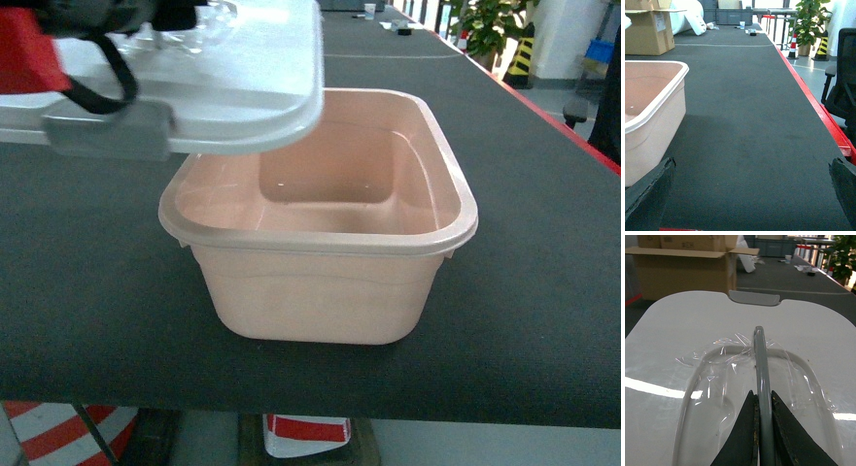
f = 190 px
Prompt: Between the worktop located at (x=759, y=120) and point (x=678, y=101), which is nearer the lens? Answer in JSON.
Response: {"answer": "point (x=678, y=101)"}

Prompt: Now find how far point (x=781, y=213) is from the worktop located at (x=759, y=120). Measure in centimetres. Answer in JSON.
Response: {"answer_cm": 28}

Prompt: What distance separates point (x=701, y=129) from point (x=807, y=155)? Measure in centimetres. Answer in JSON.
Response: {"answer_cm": 26}

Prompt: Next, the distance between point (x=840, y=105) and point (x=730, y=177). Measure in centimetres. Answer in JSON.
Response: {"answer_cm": 131}

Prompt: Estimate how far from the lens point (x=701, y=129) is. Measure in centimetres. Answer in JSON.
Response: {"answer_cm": 50}

